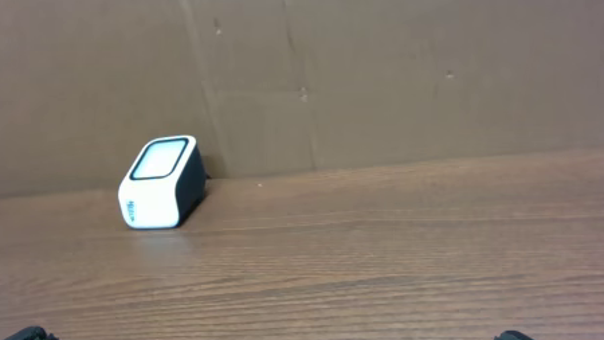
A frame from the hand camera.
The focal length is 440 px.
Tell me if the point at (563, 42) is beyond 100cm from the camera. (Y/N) N
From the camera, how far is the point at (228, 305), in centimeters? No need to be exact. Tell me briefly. Maybe 40cm.
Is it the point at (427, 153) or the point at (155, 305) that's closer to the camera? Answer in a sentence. The point at (155, 305) is in front.
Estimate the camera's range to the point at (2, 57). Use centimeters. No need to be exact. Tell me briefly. Maybe 72cm.
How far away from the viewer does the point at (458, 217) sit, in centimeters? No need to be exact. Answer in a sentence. Its depth is about 47cm.
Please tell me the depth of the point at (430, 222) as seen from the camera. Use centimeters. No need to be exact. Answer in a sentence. I'd say 47cm.
